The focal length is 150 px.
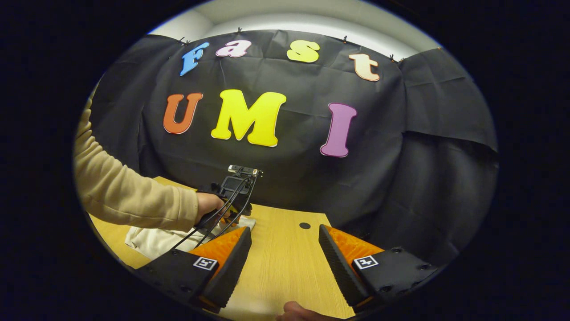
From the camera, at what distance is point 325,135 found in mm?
683

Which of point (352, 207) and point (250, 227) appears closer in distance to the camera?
point (250, 227)

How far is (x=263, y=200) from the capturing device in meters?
0.757

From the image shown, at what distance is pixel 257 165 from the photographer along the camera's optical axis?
0.715 meters

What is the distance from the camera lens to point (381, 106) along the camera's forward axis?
0.635m

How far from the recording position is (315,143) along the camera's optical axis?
0.693 m

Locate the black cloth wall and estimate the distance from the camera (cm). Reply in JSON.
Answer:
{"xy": [401, 178], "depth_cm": 59.7}

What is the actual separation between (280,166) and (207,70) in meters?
0.827

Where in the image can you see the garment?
[156,240]

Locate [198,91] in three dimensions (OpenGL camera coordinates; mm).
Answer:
(-520, 489, -623)

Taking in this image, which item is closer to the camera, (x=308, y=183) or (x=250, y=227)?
(x=250, y=227)

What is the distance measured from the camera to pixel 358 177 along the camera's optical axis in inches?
28.67

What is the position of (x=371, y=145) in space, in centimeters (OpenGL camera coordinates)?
(47.5, 12.1, -68.7)

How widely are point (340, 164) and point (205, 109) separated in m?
0.823

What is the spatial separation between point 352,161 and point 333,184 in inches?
7.08

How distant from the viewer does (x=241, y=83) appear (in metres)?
0.639

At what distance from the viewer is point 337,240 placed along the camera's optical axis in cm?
10.6

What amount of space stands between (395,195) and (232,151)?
0.930 m

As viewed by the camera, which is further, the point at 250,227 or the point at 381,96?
the point at 381,96
